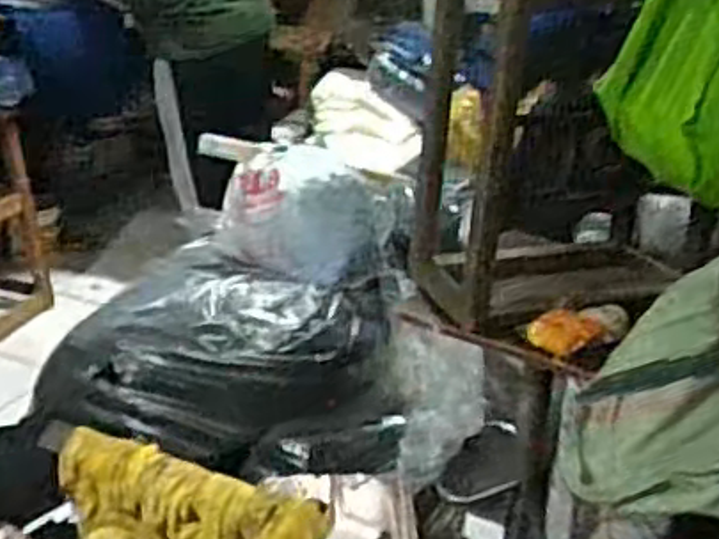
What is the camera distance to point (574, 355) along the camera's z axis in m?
1.548

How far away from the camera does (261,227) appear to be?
1.873 m

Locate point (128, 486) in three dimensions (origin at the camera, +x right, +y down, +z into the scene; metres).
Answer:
(-0.266, 0.251, 1.178)

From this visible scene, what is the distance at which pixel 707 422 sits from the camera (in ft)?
4.072

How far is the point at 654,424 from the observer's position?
1297 millimetres

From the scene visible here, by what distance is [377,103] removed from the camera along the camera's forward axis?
292.3 cm

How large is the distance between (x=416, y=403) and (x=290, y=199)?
0.450 meters

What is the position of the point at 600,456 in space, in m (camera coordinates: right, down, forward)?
(0.304, 0.236, 1.269)

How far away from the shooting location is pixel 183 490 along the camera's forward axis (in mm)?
1151

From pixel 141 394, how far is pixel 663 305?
3.107ft

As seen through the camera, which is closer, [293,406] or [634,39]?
[634,39]

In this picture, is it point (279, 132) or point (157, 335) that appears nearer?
point (157, 335)

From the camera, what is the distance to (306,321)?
70.35 inches

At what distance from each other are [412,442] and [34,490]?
0.659 m

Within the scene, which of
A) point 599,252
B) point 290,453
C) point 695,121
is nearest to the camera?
point 695,121

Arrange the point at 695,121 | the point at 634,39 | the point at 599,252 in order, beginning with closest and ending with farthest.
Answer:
the point at 695,121, the point at 634,39, the point at 599,252

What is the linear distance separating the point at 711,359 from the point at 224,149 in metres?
1.028

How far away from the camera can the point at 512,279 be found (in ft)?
7.320

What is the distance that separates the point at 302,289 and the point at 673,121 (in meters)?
0.811

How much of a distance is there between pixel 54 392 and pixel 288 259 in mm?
525

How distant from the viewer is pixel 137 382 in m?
1.814

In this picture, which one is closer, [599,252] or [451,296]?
[451,296]

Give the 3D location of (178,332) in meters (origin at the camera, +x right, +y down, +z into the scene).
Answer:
(-0.313, 0.109, 1.772)
